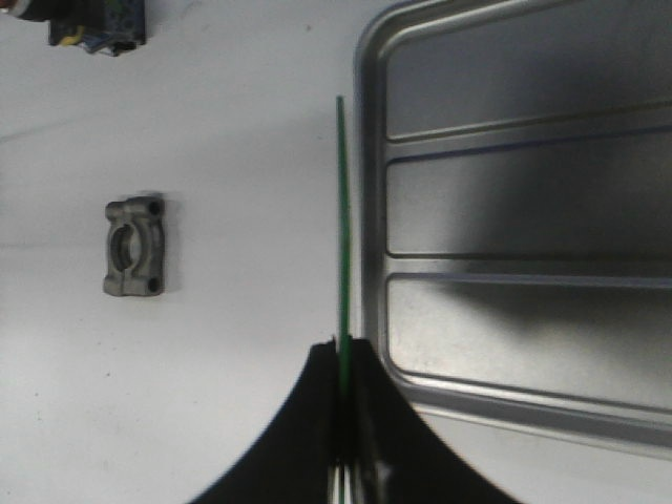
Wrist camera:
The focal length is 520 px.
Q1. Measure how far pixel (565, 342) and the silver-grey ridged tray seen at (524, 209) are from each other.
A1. 44 mm

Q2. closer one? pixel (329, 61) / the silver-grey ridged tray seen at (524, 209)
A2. The silver-grey ridged tray seen at (524, 209)

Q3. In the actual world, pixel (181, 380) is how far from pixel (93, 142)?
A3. 155 mm

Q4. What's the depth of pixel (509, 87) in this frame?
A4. 173 mm

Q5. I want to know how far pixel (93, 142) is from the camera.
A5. 317 mm

